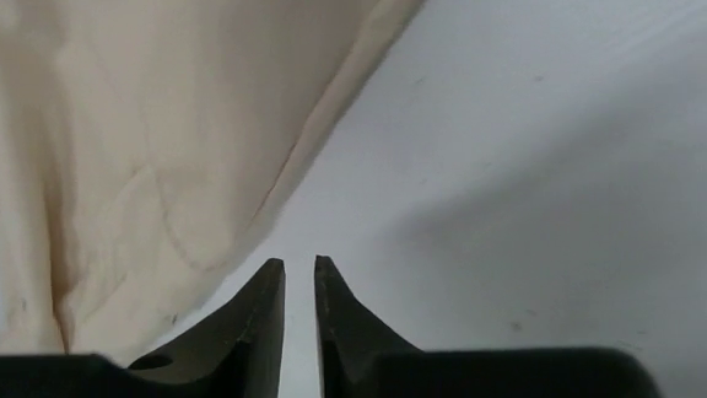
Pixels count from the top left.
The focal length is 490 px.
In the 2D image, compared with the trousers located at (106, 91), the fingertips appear lower.
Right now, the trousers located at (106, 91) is 188 millimeters from the gripper tips.
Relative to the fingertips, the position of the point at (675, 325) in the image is lower.
